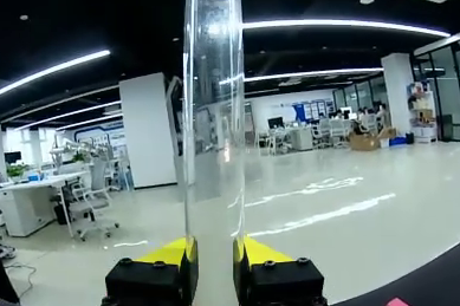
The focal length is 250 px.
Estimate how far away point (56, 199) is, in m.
3.20
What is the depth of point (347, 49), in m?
5.00
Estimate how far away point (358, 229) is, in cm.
203.0
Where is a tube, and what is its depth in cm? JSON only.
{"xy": [212, 62], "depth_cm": 8.9}
